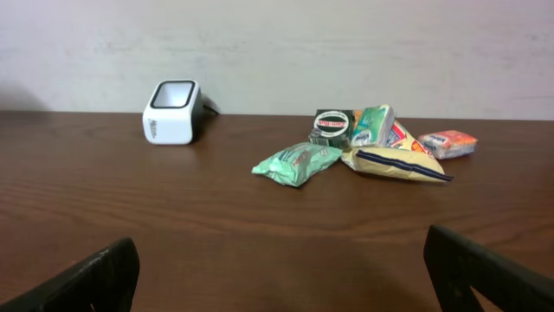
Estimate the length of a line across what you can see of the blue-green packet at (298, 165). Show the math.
Real span: about 5.6 cm
Endpoints: (288, 147), (307, 179)
Span in pixels = sqrt((307 - 288)^2 + (179 - 147)^2) = 37 px
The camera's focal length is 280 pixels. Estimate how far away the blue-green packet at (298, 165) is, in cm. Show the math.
Distance = focal length * real span / span in pixels = 280 * 5.6 / 37 = 42.4 cm
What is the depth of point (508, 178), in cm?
40.3
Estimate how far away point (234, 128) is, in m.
0.566
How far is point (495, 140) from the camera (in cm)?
50.0
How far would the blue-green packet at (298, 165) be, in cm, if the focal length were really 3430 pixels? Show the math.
Distance = focal length * real span / span in pixels = 3430 * 5.6 / 37 = 519.1 cm
